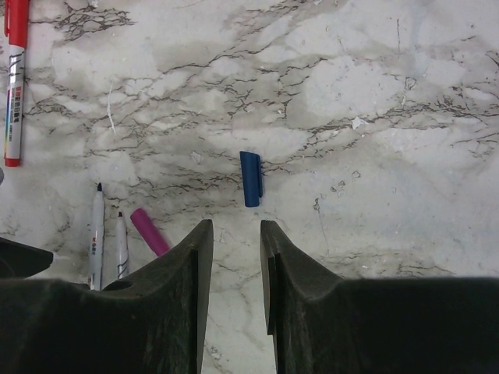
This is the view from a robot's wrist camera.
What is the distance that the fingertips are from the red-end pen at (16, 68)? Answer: roughly 9.7 in
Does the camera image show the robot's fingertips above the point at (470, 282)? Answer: yes
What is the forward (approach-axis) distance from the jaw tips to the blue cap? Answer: roughly 3.1 in
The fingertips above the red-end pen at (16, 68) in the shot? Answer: no
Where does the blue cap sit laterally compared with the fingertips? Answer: 0.3 in to the right
